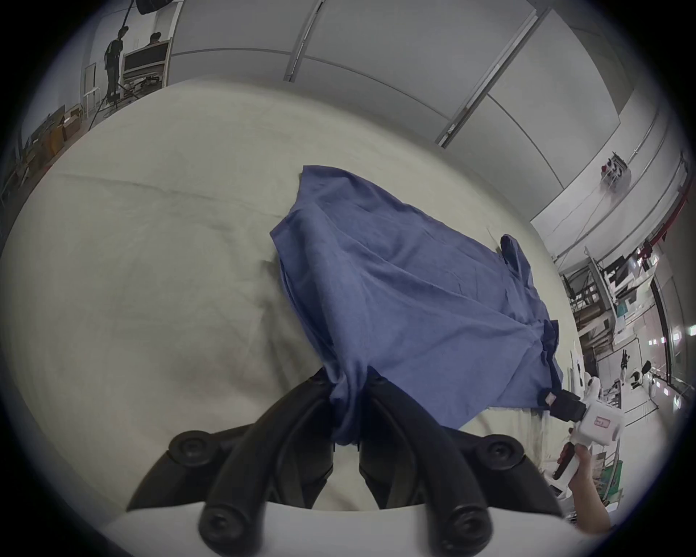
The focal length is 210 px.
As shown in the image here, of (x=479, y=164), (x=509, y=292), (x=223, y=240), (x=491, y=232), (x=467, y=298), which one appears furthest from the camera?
(x=479, y=164)

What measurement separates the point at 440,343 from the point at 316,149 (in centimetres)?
33.1

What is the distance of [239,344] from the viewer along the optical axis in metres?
0.13

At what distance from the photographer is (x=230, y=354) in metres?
0.13

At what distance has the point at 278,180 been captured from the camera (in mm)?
224

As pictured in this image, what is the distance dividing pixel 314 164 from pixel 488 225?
45.1cm

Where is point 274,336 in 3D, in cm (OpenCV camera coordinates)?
(-5.6, 4.3, 14.6)

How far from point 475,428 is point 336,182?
348 mm

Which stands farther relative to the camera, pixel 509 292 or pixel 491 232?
pixel 491 232

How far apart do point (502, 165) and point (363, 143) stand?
1.37 m

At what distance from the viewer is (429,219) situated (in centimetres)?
30.4

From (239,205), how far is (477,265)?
0.36m

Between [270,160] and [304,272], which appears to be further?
[270,160]

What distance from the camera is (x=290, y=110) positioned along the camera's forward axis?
0.36 meters

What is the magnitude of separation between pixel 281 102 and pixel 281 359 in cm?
56.3

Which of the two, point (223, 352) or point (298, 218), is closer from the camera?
point (223, 352)

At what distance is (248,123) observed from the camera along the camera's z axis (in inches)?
10.66

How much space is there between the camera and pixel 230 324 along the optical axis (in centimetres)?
13.7

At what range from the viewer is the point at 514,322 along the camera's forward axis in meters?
0.25

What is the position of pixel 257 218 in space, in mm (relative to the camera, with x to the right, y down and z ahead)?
(-91, -61, 188)

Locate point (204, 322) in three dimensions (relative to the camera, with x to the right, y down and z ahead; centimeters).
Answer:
(-10.8, 3.2, 12.9)

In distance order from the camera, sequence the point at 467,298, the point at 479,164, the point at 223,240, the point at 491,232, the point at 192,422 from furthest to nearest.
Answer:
1. the point at 479,164
2. the point at 491,232
3. the point at 467,298
4. the point at 223,240
5. the point at 192,422

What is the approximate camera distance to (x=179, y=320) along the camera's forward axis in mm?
120
